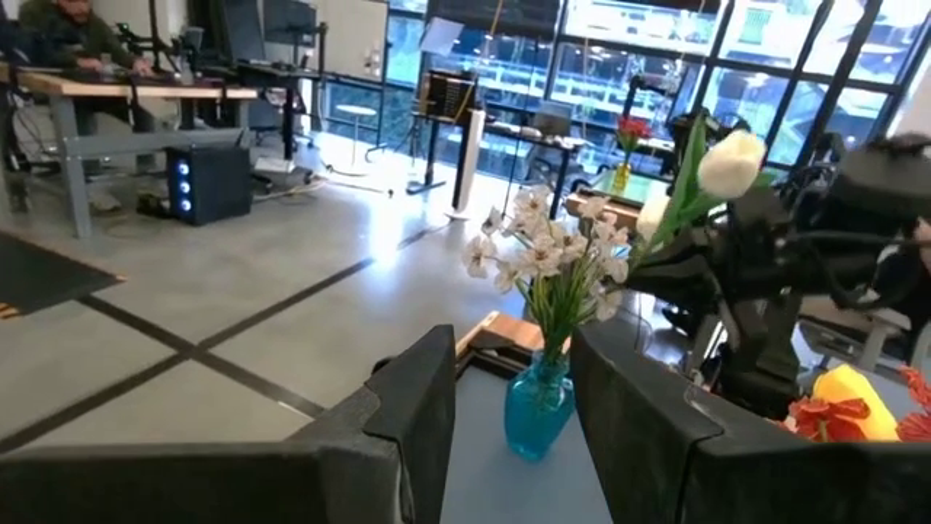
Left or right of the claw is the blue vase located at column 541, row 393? Right
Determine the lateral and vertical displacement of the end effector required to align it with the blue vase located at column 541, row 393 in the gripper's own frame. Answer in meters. 0.069 m to the right; 0.261 m down
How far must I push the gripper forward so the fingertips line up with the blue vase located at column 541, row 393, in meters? 0.355 m
